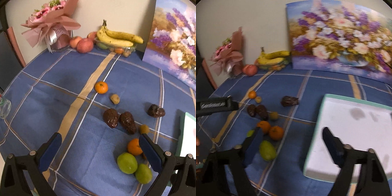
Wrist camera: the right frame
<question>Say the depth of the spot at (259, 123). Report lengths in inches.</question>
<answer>9.0in</answer>
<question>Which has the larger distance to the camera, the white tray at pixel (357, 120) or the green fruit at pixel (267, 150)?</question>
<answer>the white tray</answer>
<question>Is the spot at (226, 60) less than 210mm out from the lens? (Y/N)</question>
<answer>N</answer>
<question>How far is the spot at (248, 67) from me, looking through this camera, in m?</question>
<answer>0.505m</answer>
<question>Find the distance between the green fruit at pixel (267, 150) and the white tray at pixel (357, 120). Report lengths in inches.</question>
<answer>9.9in</answer>
